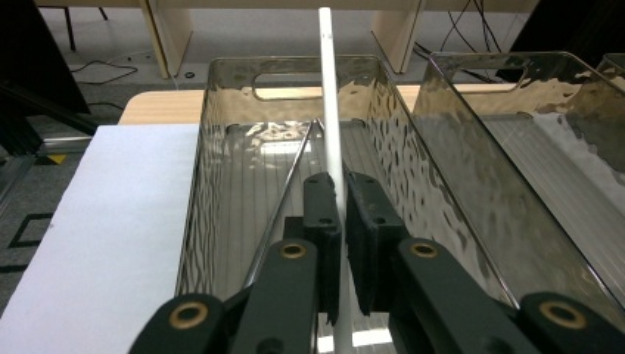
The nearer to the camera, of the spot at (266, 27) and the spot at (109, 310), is the spot at (109, 310).
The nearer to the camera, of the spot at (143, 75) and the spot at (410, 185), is the spot at (410, 185).
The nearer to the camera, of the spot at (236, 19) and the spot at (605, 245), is the spot at (605, 245).
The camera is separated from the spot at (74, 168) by 117.3cm.
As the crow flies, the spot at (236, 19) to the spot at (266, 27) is 23.5cm.
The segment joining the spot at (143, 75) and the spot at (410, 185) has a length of 179.4cm.
